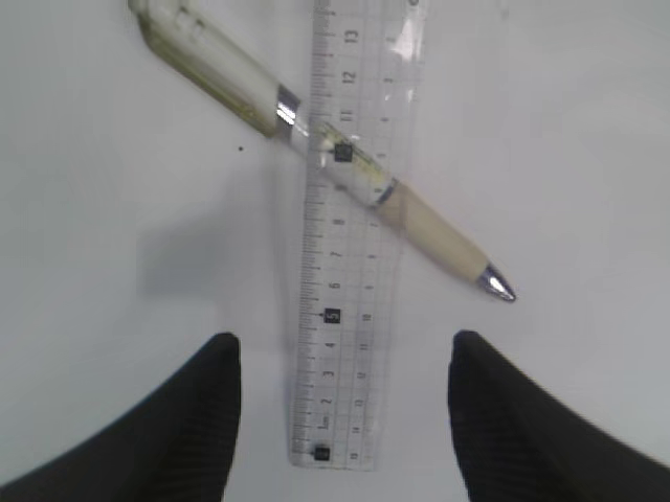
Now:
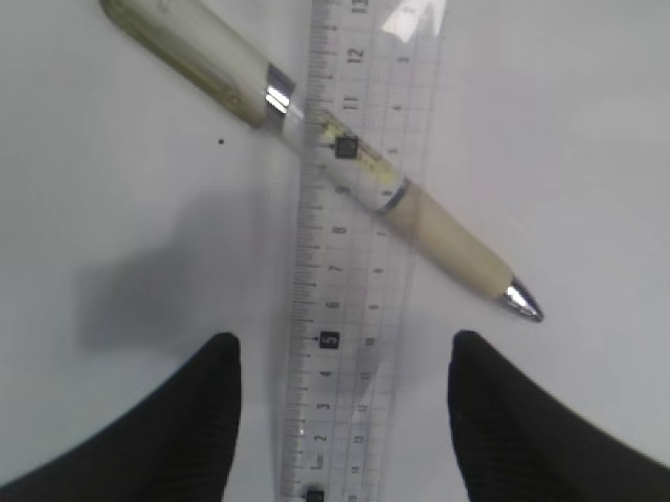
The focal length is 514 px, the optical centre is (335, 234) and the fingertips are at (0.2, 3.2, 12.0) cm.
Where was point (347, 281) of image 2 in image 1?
[346, 265]
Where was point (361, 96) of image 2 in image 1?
[355, 110]
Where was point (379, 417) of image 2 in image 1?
[376, 384]
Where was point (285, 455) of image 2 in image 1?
[296, 416]
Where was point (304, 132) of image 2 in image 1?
[308, 140]
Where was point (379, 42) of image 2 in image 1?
[368, 66]
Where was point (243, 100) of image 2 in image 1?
[258, 114]
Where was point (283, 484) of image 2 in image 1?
[294, 442]
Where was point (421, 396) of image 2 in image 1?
[412, 362]
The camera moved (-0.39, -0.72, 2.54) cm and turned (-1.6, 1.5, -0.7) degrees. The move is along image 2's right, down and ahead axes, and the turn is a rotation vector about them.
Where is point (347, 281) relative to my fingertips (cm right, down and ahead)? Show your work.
Match in image 1: (346, 265)
Lens distortion: small
With the camera's turn undone = (346, 265) rotated by (1.6, -1.5, 0.7) degrees = (332, 251)
Disparity in y = 251 - 281 = -30 px
Pixels from centre = 251 - 234 = 17 px
Depth = (focal length * move down - pixels from centre * move ahead) / disparity = (514 * (-0.72) - 17 * 2.54) / (-30) = (-370.08 - 43.18) / (-30) = -413.26 / (-30) = 13.8 cm
Right of the camera = (x - centre x) * depth / focal length = (347 - 335) * 13.8 / 514 = 0.3 cm
Down from the camera = (y - centre y) * depth / focal length = (281 - 234) * 13.8 / 514 = 1.3 cm
Offset = (right, down, depth) - fingertips = (0.3, 1.3, 13.8) - (0.2, 3.2, 12.0) = (0.1, -1.9, 1.8) cm
Would closing now pinch that exact spot? no
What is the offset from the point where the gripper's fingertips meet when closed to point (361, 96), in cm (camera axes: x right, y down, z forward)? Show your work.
Match in image 1: (355, 110)
Lens distortion: small
With the camera's turn undone = (355, 110) rotated by (1.6, -1.5, 0.7) degrees = (343, 95)
Disparity in x = 343 - 361 = -18 px
Pixels from centre = 343 - 335 = 8 px
Depth = (focal length * move right - pixels from centre * move ahead) / disparity = (514 * (-0.39) - 8 * 2.54) / (-18) = (-200.46 - 20.32) / (-18) = -220.78 / (-18) = 12.3 cm
Right of the camera = (x - centre x) * depth / focal length = (361 - 335) * 12.3 / 514 = 0.6 cm
Down from the camera = (y - centre y) * depth / focal length = (96 - 234) * 12.3 / 514 = -3.3 cm
Offset = (right, down, depth) - fingertips = (0.6, -3.3, 12.3) - (0.2, 3.2, 12.0) = (0.4, -6.5, 0.3) cm
Would closing now pinch that exact spot? no
